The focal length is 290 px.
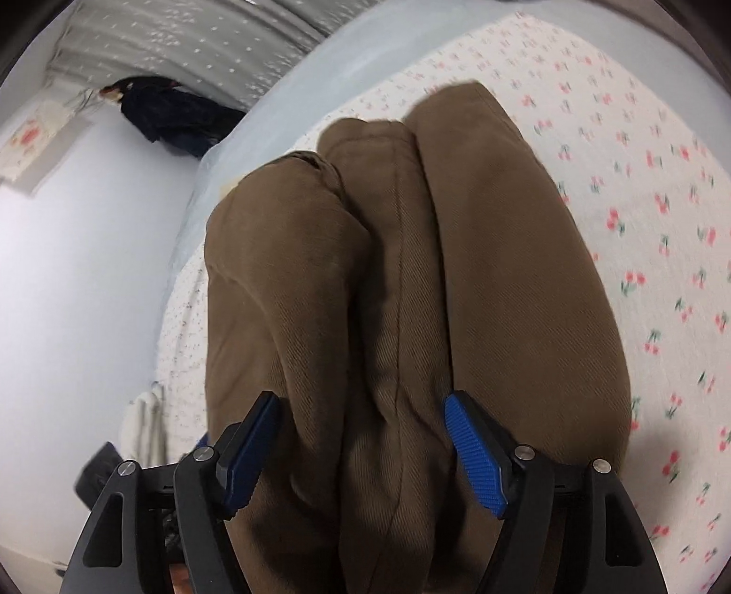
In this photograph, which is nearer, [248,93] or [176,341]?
[176,341]

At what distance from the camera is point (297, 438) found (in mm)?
108

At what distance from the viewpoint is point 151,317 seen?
129.6cm

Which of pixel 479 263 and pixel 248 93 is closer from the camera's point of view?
pixel 479 263

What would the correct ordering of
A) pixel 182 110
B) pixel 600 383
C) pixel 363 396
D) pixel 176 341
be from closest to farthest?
1. pixel 600 383
2. pixel 363 396
3. pixel 176 341
4. pixel 182 110

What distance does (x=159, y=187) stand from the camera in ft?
5.037

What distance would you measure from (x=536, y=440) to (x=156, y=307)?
177.3 cm

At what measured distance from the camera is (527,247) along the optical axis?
0.117 metres

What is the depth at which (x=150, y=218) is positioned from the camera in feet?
4.726

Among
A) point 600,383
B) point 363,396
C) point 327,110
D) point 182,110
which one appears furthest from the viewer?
point 182,110

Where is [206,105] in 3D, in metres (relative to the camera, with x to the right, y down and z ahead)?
(-1.177, -1.465, 1.577)

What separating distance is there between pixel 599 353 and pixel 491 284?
0.195 feet

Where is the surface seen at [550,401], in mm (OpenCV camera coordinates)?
(72, 39, 90)

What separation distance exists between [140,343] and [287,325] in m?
1.604

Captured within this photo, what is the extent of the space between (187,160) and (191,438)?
2173mm

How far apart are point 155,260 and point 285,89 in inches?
50.12

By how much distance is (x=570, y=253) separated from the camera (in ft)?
0.336

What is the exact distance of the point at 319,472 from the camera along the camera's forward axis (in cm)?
10.7

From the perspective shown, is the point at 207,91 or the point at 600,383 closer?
the point at 600,383

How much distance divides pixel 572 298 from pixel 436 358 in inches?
2.68

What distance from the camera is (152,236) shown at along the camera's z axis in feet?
4.696

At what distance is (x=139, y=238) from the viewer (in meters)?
1.352

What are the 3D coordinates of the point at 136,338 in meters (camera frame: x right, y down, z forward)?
(-1.225, 0.199, 1.179)
